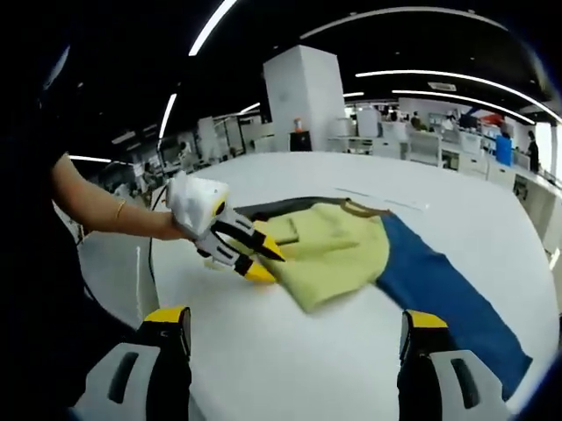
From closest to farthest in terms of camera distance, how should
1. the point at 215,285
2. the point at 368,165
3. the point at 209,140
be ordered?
the point at 215,285, the point at 368,165, the point at 209,140

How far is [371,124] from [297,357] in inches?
102.22

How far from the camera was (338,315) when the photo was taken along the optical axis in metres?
0.210

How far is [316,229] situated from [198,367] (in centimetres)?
30.8

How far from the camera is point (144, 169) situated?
389.5 centimetres

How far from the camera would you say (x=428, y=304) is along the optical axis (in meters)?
0.179

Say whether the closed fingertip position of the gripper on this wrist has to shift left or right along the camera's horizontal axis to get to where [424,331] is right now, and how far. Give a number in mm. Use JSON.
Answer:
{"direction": "right", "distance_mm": 54}

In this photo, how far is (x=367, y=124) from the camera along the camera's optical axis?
2060 millimetres

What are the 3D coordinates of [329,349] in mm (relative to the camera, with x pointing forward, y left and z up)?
(173, -43, -139)

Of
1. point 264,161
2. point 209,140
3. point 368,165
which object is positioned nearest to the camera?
point 368,165

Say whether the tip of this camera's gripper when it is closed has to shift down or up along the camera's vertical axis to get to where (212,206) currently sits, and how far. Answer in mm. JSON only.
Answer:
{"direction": "up", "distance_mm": 79}

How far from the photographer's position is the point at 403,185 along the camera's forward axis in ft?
1.742

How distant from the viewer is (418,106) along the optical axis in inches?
150.00

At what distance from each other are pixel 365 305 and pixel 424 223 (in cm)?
25.1

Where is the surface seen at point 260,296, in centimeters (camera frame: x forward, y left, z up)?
(25.8, 4.6, -10.4)

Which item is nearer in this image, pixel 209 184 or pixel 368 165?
pixel 209 184

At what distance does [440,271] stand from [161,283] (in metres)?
0.514

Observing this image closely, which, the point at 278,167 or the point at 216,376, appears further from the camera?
the point at 278,167

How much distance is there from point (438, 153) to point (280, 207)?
2083 mm

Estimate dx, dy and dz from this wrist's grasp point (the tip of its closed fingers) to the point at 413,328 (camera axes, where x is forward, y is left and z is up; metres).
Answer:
(-0.059, -0.050, 0.004)

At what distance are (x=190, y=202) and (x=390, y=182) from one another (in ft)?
1.965

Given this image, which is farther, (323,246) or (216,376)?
(323,246)

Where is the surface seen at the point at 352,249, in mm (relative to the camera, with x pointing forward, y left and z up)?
(288, -98, -38)

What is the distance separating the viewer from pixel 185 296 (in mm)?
274

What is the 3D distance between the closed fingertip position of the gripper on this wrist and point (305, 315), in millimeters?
110

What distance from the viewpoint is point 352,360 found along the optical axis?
155mm

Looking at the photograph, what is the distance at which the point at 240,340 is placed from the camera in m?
0.198
